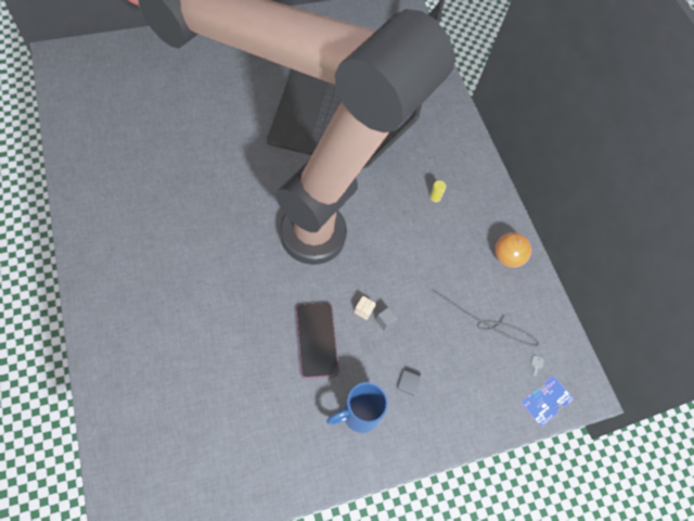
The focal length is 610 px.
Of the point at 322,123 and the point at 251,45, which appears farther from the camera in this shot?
the point at 322,123

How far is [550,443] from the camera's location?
1863 mm

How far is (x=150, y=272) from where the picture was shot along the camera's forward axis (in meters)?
1.174

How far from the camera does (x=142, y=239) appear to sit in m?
1.203

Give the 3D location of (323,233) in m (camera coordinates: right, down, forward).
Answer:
(-0.044, -0.050, 1.160)

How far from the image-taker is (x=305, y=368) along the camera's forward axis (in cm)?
111.2

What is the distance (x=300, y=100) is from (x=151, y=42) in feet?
1.257

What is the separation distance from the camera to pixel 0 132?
2.161 m

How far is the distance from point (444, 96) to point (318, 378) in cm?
73.6

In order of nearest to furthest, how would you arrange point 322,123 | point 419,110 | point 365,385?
point 365,385 → point 419,110 → point 322,123

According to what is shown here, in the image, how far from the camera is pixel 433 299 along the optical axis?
1.206m

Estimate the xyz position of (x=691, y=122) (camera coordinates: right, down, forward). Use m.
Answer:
(0.695, -0.279, 1.239)

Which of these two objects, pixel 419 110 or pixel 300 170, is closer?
pixel 300 170

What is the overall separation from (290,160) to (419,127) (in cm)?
30.7

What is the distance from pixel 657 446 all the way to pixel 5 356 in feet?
6.539

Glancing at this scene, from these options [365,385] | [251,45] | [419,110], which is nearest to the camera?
[251,45]

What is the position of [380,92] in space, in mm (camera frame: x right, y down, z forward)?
(38, -191, 698)

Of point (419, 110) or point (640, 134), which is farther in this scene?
point (640, 134)

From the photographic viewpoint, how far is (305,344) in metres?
1.132

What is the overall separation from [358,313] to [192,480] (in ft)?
1.352

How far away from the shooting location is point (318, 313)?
3.810 ft

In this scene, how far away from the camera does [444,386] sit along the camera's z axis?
1.130 meters
